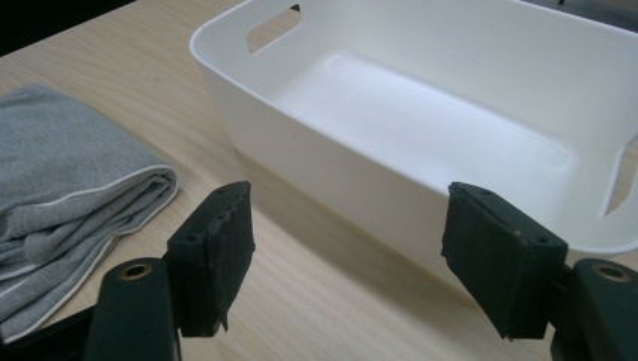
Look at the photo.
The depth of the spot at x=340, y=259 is 8.8 inches.
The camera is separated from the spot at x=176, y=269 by 2.7 inches.
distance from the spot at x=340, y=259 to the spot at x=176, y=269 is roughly 6.6 inches
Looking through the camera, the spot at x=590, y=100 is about 10.0 inches away.
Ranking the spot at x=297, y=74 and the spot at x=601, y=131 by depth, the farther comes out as the spot at x=297, y=74.
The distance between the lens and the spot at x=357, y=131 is 11.8 inches.
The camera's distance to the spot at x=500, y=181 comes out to 10.4 inches.
